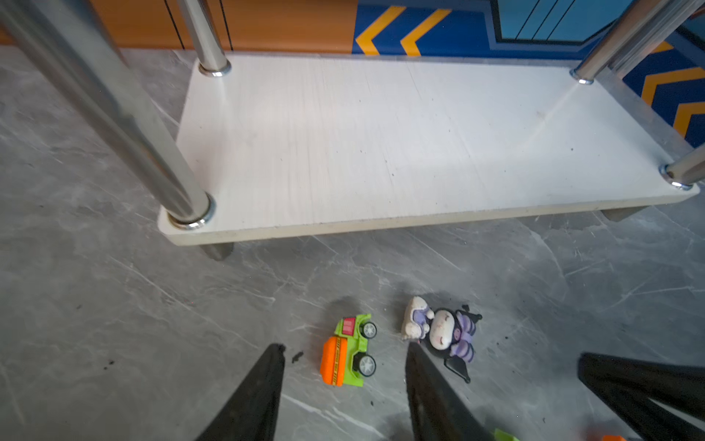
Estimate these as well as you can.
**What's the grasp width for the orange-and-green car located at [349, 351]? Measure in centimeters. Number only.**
3.2

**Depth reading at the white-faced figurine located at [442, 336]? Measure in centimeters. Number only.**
18.9

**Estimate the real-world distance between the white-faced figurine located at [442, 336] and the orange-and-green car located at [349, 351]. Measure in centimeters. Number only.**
7.2

